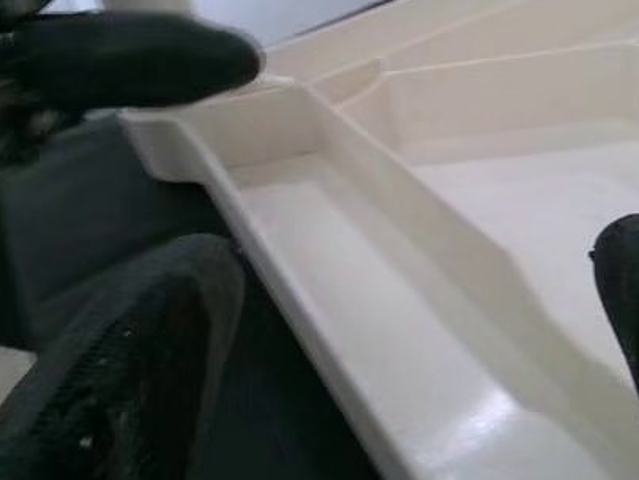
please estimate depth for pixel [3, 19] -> 189 mm
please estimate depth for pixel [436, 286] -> 201 mm
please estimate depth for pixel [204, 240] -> 97 mm
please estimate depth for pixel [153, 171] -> 297 mm
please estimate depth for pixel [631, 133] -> 240 mm
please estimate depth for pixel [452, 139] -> 264 mm
